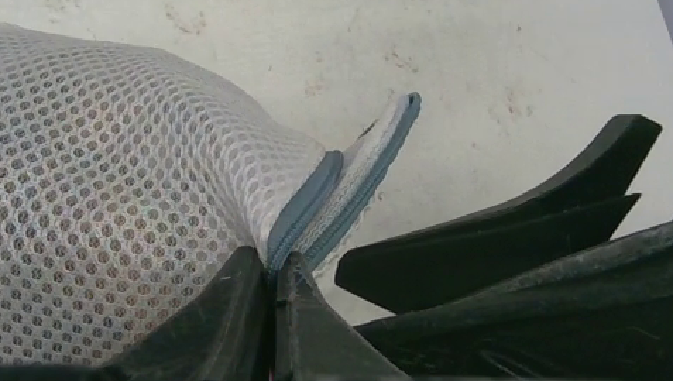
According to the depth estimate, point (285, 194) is 14cm from the camera.
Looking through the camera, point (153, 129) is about 15cm away.
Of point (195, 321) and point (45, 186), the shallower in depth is point (195, 321).
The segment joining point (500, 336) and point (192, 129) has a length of 9cm.
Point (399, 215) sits 40cm from the camera.
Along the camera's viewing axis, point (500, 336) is 13cm out.
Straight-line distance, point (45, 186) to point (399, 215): 28cm.
